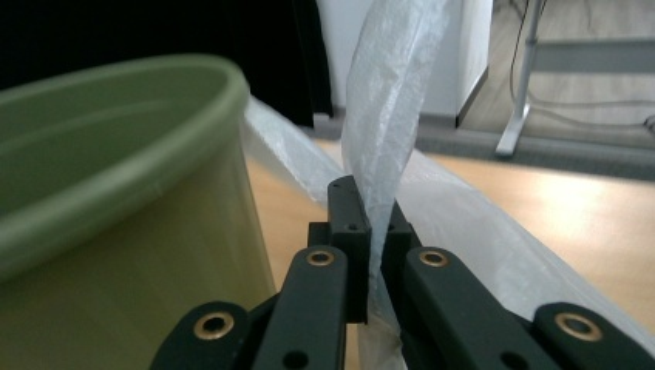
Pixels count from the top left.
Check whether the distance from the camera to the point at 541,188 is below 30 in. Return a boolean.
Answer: true
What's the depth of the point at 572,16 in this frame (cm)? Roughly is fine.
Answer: 301 cm, roughly.
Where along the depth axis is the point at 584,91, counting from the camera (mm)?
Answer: It's 1824 mm away.
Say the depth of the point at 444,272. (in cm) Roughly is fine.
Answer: Estimated at 7 cm.
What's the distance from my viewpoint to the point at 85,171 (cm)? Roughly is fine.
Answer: I'd estimate 26 cm.
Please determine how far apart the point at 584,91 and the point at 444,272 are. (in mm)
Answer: Looks like 2300 mm.
